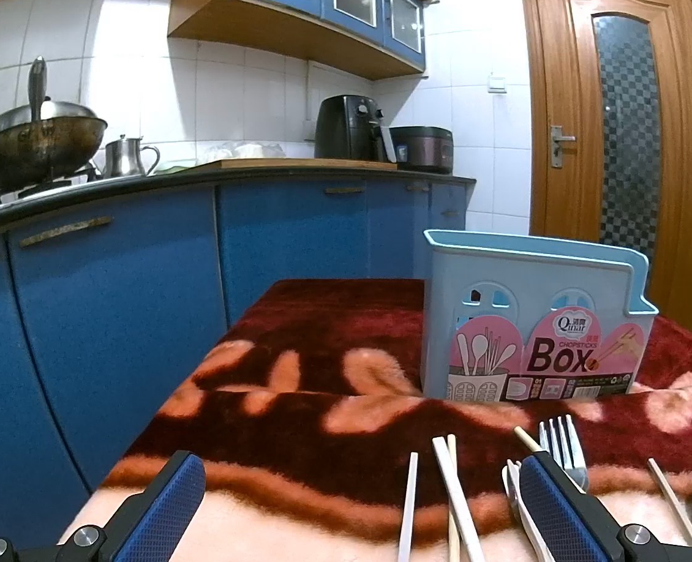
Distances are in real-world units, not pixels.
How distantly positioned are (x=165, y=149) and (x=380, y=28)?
0.912m

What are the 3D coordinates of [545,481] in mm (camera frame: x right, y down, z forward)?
(54, 52, 80)

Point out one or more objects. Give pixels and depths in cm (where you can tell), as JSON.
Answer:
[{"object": "white chopstick", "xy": [402, 557], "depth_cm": 12.3}, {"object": "metal fork", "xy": [561, 447], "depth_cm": 16.7}, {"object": "white plastic fork", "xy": [534, 539]}]

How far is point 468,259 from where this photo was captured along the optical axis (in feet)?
0.727

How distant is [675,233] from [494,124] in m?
0.875

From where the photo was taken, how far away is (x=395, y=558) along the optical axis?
126 mm

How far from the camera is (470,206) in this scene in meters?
1.607

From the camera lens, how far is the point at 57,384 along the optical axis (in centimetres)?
44.1

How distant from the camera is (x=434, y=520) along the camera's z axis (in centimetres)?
14.5

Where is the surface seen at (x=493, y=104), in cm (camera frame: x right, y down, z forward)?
(61.6, -79.2, 142.9)

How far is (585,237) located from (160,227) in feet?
4.826

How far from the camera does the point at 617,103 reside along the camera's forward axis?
1.101 meters

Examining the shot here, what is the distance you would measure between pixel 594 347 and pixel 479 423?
10.4 cm

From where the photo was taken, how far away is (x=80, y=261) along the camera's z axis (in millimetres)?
467

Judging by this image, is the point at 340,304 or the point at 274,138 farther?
the point at 274,138

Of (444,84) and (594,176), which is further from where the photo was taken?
(444,84)

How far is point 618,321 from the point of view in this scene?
0.218 meters

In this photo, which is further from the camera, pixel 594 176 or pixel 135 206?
pixel 594 176
